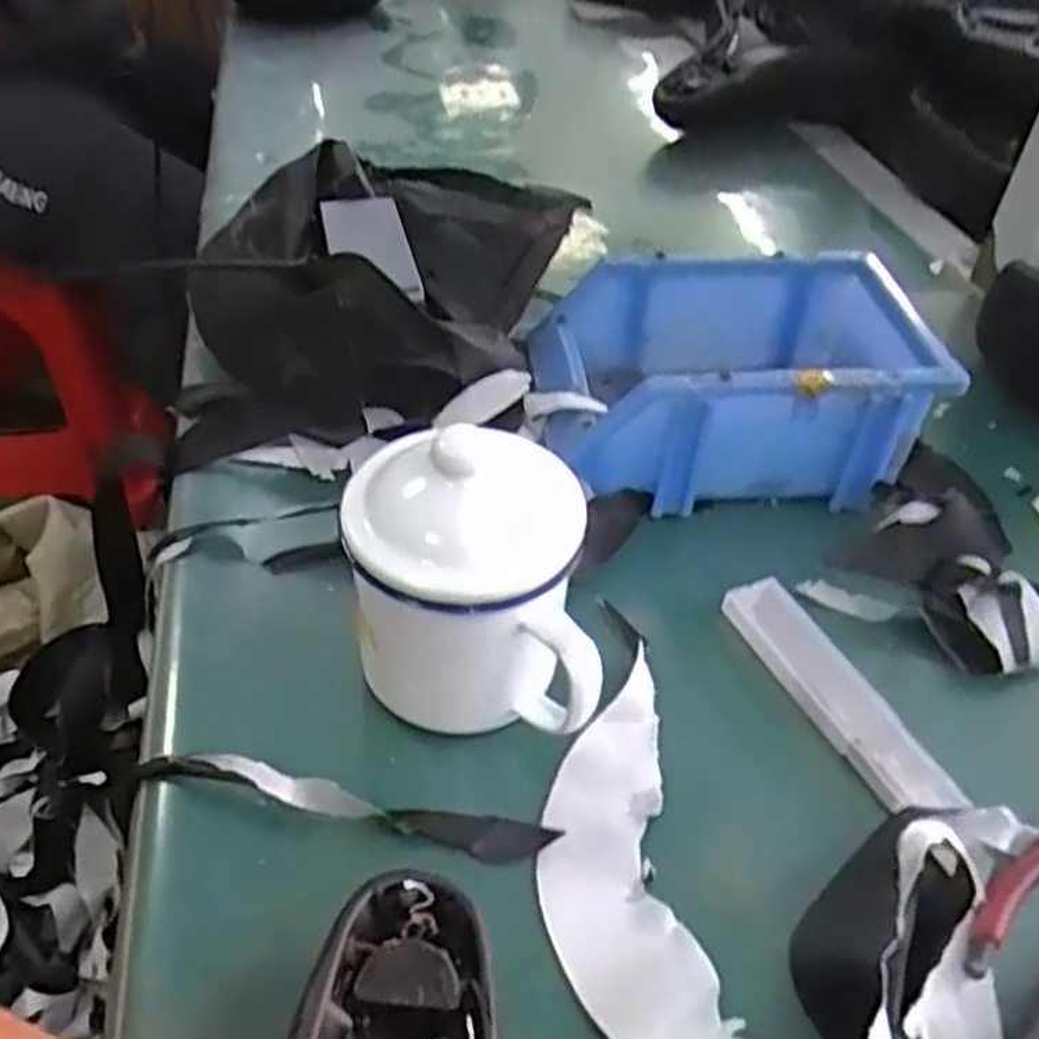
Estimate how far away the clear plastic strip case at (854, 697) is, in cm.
37.2
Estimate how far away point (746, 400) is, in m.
0.43
